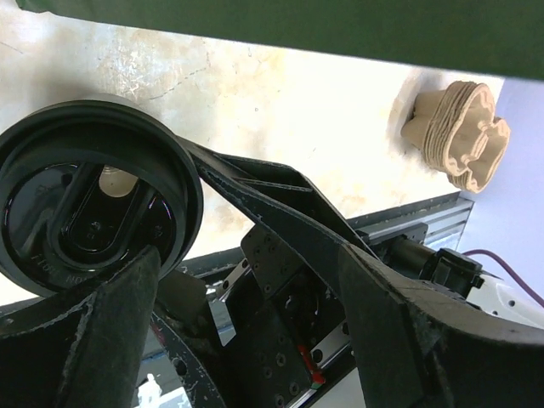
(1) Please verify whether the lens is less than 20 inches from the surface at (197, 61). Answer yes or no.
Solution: Yes
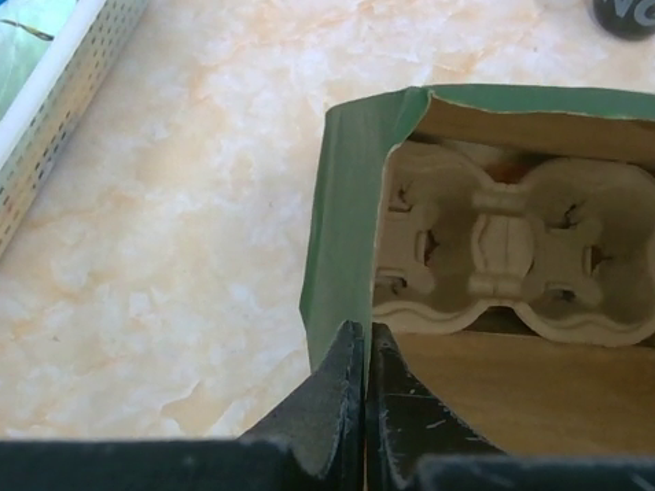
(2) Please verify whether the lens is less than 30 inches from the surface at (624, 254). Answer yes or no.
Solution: Yes
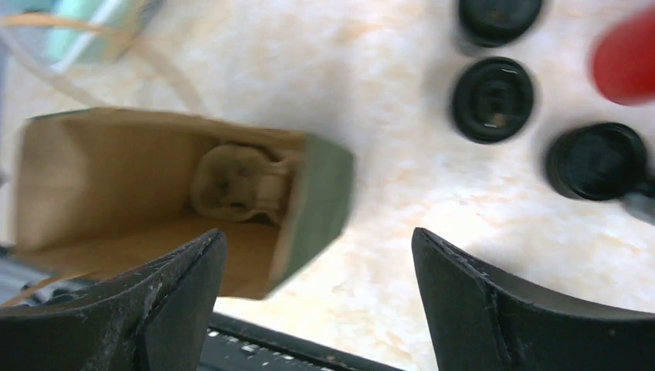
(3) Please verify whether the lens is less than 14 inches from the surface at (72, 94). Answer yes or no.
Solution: No
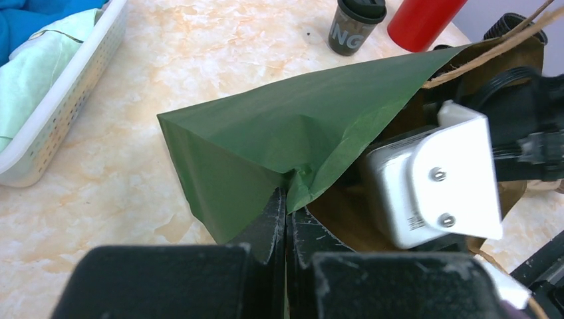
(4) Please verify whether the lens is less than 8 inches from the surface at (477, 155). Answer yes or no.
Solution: Yes
